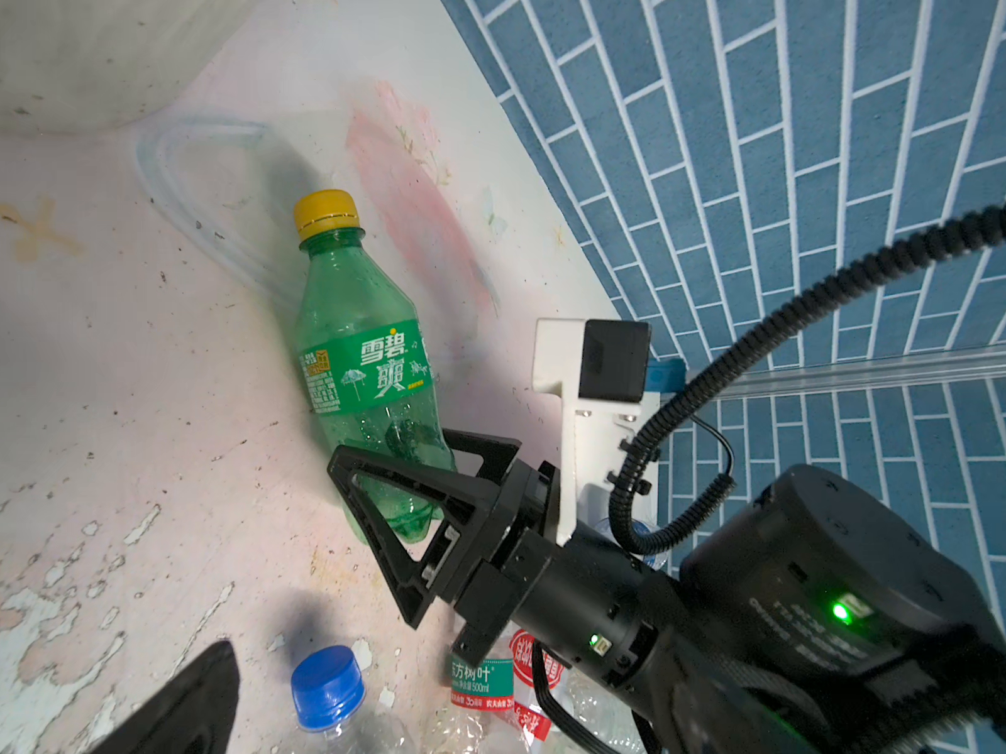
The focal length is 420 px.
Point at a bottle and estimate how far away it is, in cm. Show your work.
Pixel: (364, 362)
Endpoints: (298, 353), (418, 322)
Apparent span = sqrt((418 - 298)^2 + (353 - 322)^2) = 124 px
Physical span ≈ 5.8 cm
Distance = focal length * physical span / apparent span = 420 * 5.8 / 124 = 19.6 cm
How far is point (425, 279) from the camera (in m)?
0.309
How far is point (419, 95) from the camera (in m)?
0.320
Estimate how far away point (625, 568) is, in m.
0.187
